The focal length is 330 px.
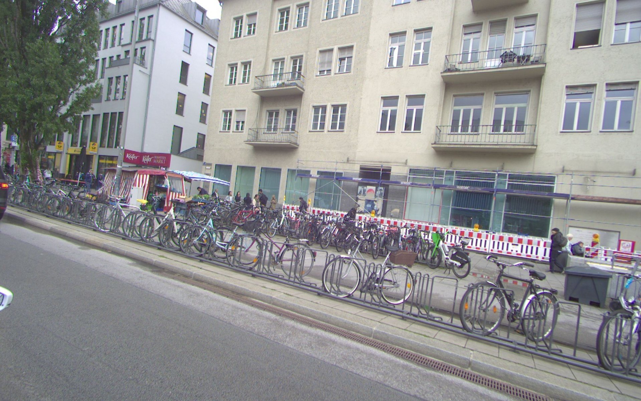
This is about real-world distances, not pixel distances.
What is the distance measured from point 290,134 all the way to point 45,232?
16.7 m

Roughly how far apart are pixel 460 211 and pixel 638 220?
289 inches

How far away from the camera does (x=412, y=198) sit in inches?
808

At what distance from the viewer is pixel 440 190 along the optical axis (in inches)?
775

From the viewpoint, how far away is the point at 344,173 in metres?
22.1

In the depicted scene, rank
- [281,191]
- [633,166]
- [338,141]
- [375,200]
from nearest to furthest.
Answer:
[633,166] → [375,200] → [338,141] → [281,191]

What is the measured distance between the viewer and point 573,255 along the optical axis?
40.6 feet

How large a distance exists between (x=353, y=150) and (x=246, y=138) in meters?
9.83

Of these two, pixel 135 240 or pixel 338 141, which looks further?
pixel 338 141

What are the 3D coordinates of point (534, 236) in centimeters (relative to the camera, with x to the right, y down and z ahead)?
(1057, 130, 1638)

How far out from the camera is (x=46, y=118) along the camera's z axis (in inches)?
879

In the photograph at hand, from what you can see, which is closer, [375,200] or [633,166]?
[633,166]

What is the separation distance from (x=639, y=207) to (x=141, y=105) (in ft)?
127

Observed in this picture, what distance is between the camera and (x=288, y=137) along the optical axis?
25.1 metres

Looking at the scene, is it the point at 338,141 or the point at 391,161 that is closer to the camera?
the point at 391,161

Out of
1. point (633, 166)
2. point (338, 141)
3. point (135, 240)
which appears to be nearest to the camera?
point (135, 240)

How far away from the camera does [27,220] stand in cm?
922

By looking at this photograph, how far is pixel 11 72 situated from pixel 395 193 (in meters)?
28.7

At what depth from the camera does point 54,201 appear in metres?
10.1

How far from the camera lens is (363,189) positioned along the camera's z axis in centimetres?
2146

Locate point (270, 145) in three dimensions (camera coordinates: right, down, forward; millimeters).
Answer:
(-3877, -4665, 24885)

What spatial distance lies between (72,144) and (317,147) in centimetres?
3279

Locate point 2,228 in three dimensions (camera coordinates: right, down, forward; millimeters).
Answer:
(-7797, 439, 8052)
